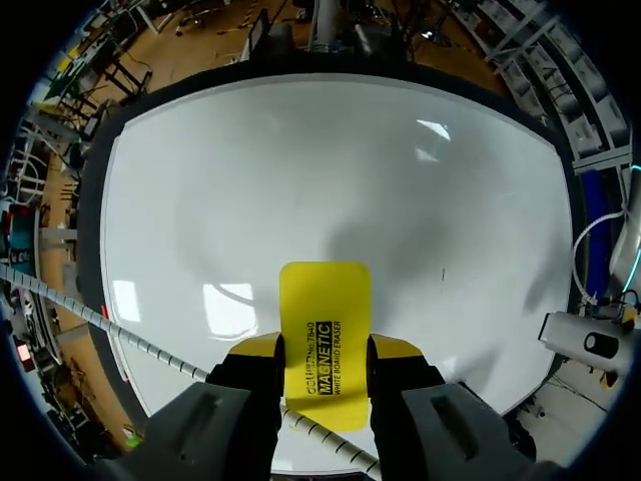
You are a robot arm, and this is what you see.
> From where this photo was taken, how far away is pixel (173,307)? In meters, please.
0.182 m.
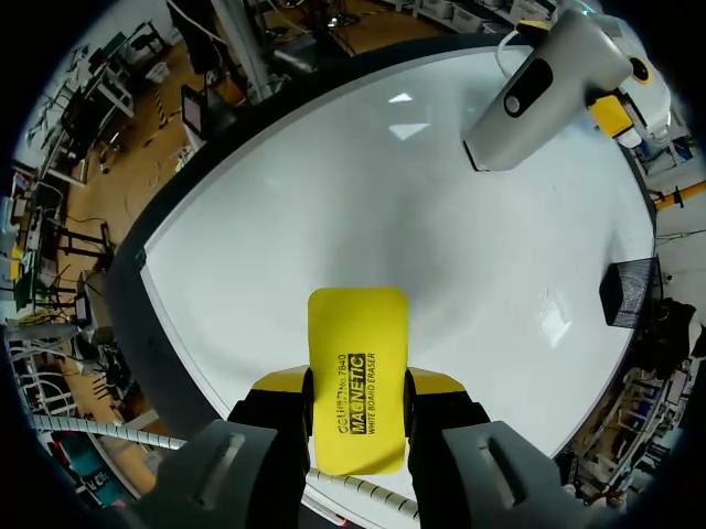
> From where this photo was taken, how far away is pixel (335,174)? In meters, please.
0.193 m.
